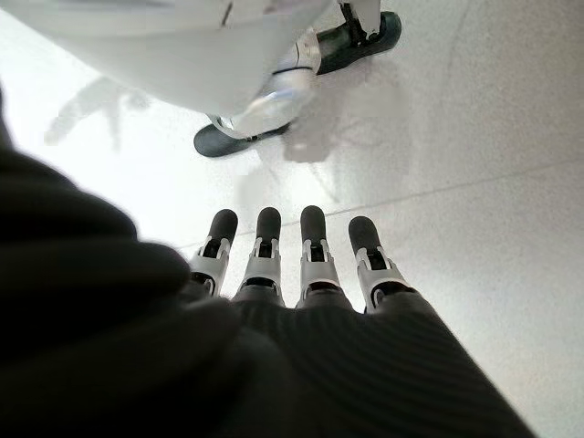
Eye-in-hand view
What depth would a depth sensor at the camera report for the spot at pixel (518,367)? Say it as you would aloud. Fifty-one centimetres.
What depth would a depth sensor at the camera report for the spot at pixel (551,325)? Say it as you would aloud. Fifty centimetres.
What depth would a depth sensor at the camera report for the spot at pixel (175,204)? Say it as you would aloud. Fifty-seven centimetres.
